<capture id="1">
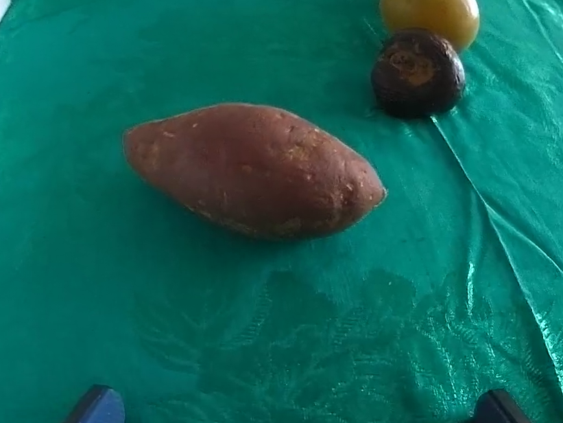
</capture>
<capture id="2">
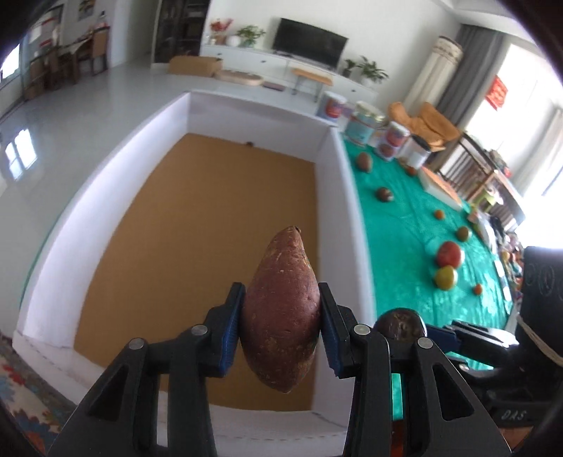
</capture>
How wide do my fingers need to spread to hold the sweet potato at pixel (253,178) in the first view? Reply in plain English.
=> I'd put it at 3.9 centimeters.
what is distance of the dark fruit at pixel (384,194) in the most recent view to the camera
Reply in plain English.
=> About 43.4 centimeters.
